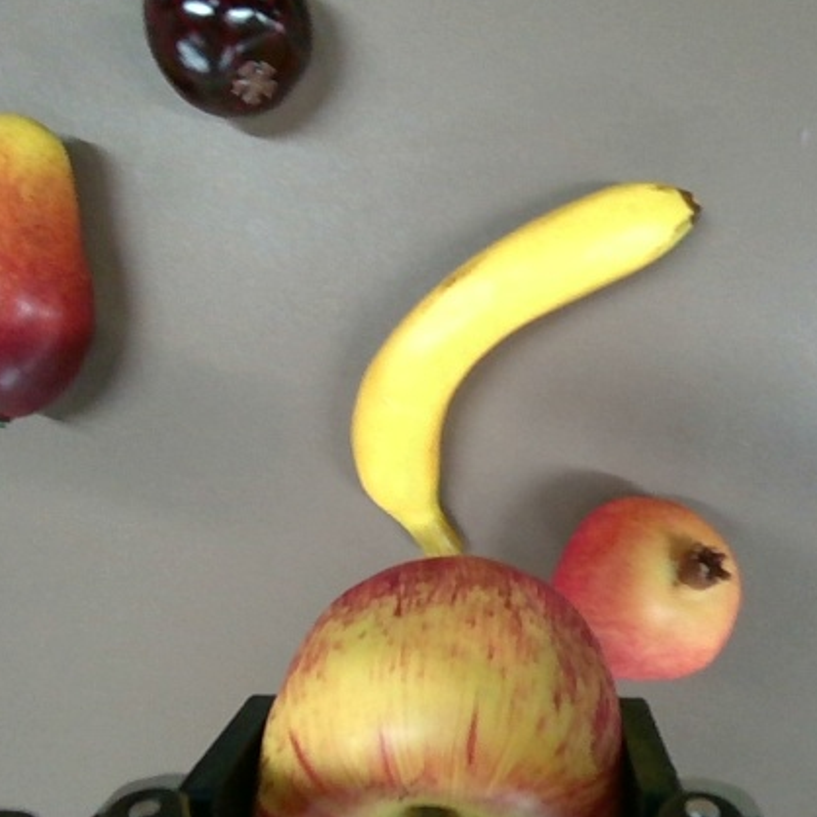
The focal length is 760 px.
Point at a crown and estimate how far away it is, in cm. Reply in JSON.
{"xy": [704, 567], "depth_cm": 28.4}
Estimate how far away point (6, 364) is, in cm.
30.0
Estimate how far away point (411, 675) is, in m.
0.121
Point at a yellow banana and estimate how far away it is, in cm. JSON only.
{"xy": [470, 343], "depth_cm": 30.5}
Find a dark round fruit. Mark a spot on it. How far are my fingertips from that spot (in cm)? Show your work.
Where the fingertips would meet: at (445, 754), depth ≈ 16.4 cm
Dark round fruit: at (227, 42), depth ≈ 27.2 cm
Forward = object depth - fingertip depth = 27.2 - 16.4 = 10.8 cm
Right of the fingertips ≈ -8.6 cm
Down from the fingertips ≈ -21.6 cm
Distance = √(forward² + right² + down²) = √(10.8² + (-8.6)² + (-21.6)²) = 25.6 cm
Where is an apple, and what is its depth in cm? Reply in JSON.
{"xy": [438, 743], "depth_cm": 11.7}
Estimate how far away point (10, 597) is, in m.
0.377
